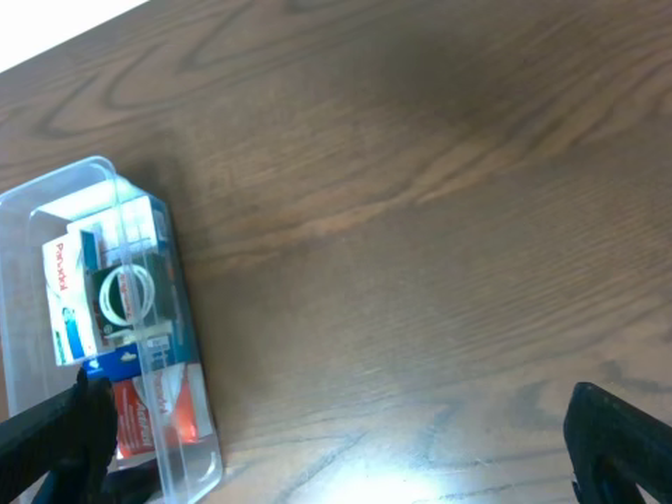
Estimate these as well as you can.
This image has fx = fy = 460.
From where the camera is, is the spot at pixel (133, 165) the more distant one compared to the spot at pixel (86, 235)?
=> Yes.
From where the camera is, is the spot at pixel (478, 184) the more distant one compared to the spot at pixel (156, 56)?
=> No.
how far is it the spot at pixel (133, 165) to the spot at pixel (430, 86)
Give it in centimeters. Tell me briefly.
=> Approximately 32.9 cm.
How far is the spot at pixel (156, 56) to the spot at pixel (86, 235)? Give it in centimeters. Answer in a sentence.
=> My estimate is 22.8 cm.
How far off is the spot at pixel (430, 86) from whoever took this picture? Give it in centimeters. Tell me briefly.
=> Roughly 43.9 cm from the viewpoint.
